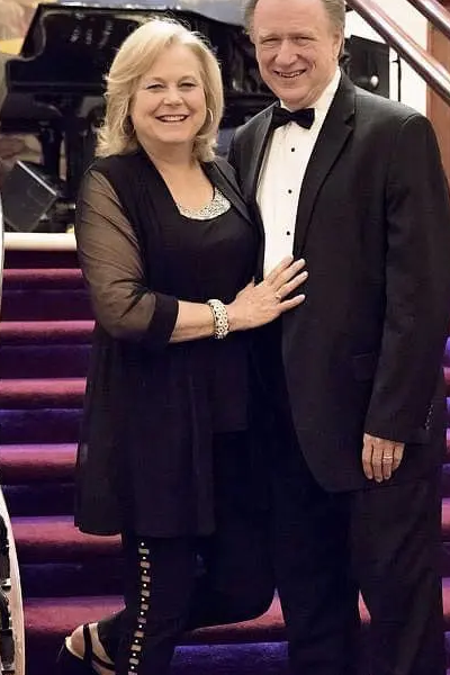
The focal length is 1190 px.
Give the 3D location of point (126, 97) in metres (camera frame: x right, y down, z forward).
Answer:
(-0.18, -0.43, 2.19)

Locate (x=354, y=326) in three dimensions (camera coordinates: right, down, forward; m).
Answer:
(0.24, -0.02, 2.18)

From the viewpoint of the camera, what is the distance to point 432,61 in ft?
12.7

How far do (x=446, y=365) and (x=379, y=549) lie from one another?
2093mm

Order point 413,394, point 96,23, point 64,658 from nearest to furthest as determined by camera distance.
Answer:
1. point 413,394
2. point 64,658
3. point 96,23

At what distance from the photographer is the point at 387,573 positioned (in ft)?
7.22

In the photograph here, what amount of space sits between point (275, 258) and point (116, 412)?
41 centimetres

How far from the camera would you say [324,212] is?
2.18 metres

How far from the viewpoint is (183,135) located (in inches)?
85.8

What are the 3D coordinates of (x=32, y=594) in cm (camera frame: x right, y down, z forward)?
(-51, 68, 314)

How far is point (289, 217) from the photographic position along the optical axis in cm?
224

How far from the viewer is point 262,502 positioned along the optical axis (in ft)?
7.55

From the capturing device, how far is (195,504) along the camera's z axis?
2184 mm

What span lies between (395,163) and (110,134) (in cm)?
53

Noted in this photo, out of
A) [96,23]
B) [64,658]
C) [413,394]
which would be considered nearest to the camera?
[413,394]

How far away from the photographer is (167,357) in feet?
7.24

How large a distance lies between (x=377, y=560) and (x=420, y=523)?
108 mm

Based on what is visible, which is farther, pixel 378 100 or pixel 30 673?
pixel 30 673

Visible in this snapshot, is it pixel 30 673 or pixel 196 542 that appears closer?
pixel 196 542

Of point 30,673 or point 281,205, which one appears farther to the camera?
point 30,673

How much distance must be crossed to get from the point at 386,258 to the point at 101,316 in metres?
0.52

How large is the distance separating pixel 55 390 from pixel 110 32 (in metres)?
3.29

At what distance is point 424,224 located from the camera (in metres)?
2.11
